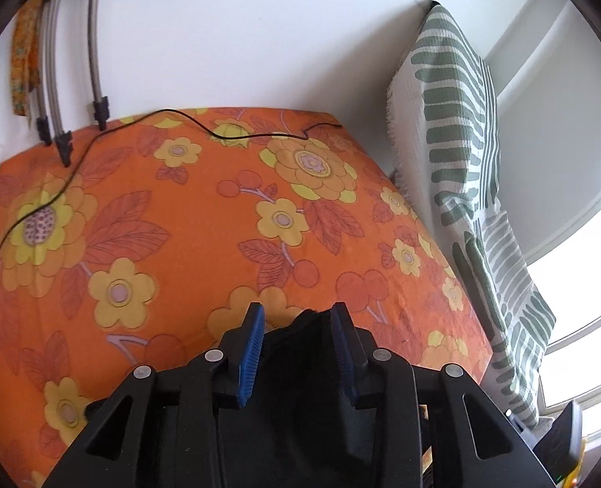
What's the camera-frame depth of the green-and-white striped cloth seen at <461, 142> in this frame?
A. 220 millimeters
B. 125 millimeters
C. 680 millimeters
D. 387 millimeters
D. 387 millimeters
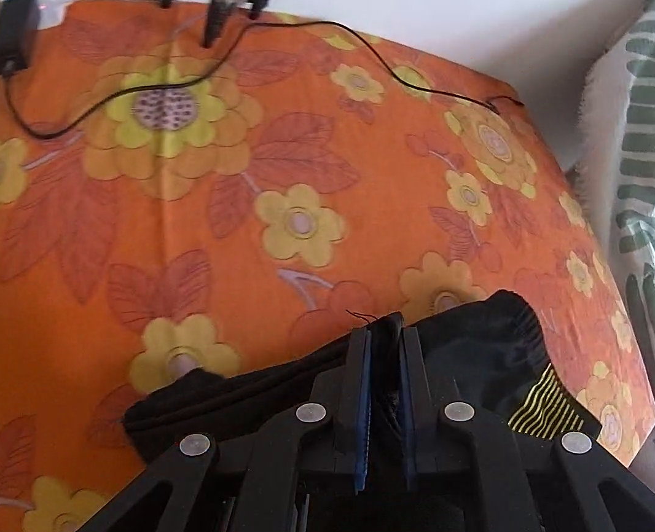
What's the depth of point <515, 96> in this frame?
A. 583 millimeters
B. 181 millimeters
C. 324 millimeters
A. 583 millimeters
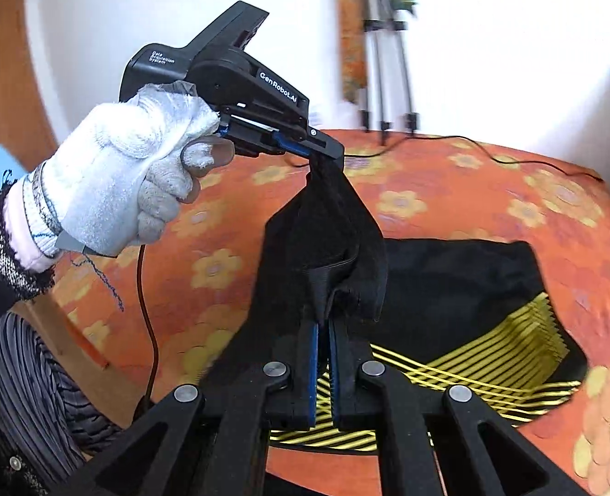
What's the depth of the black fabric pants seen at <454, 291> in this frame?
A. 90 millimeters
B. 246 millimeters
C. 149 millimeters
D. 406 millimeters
B. 246 millimeters
